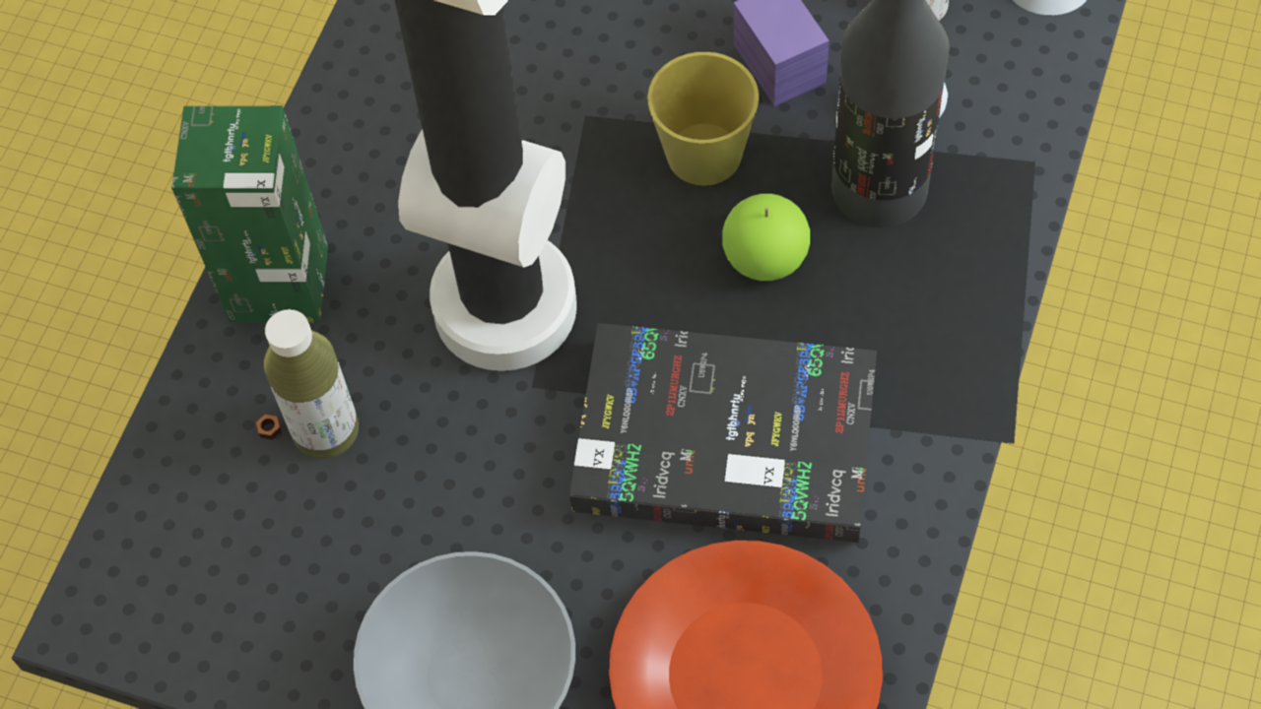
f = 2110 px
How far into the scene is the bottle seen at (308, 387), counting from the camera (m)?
1.48 m
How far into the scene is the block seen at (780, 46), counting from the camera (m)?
1.67 m
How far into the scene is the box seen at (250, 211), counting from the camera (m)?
1.49 m
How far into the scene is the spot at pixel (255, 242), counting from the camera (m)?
1.53 m
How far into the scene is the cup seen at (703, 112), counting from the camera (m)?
1.69 m
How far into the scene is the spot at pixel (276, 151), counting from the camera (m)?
1.48 m
